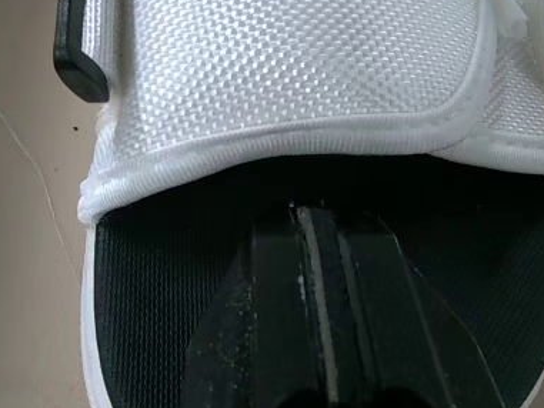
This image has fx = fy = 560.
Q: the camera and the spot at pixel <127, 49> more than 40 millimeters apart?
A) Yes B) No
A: A) Yes
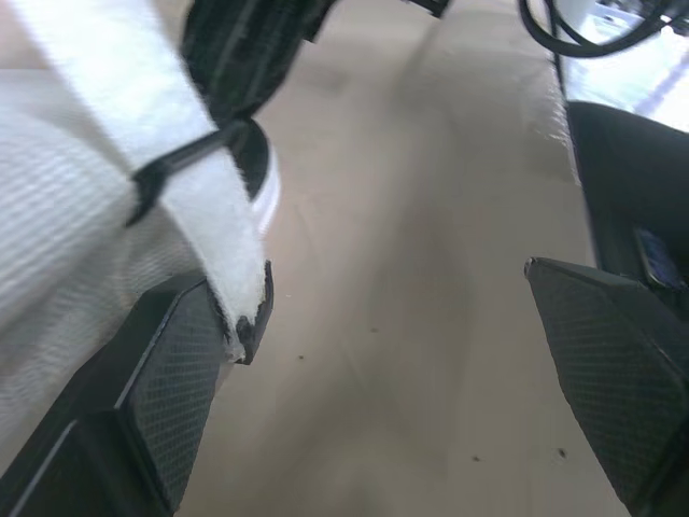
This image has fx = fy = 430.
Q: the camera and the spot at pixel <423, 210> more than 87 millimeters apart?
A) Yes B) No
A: A) Yes
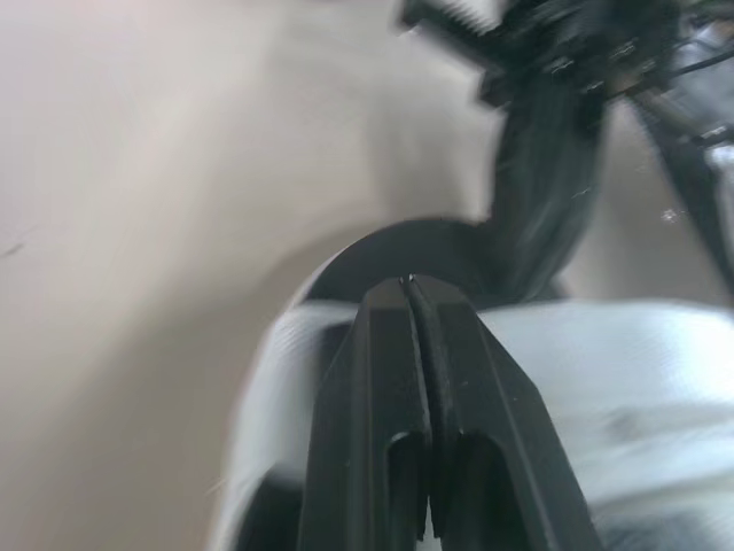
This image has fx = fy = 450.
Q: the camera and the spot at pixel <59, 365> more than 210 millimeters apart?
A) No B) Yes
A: A) No
